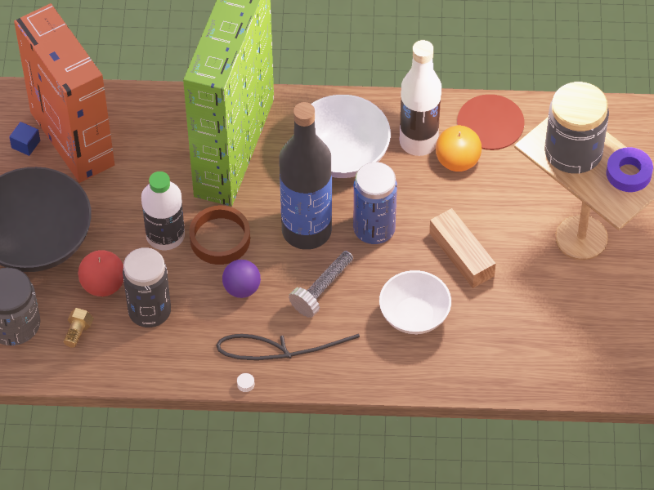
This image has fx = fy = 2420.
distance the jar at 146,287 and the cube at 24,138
0.39 m.

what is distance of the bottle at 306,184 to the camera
3.49 m.

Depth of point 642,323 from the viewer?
3.56 m.

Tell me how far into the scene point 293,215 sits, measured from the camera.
3.56 m.

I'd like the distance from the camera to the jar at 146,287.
3.47 m.

